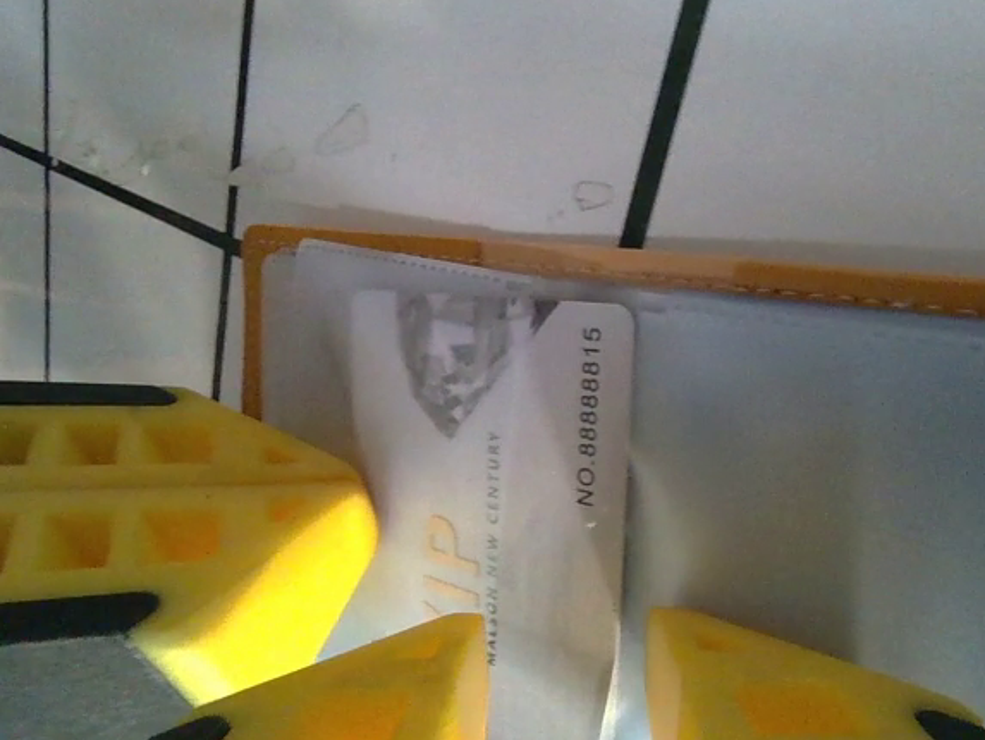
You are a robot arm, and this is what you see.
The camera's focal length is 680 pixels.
Carrying the card holder at (865, 487) to the pale VIP credit card means a horizontal move to the left in the frame.
best vertical move in the frame to get away from the card holder at (865, 487): down
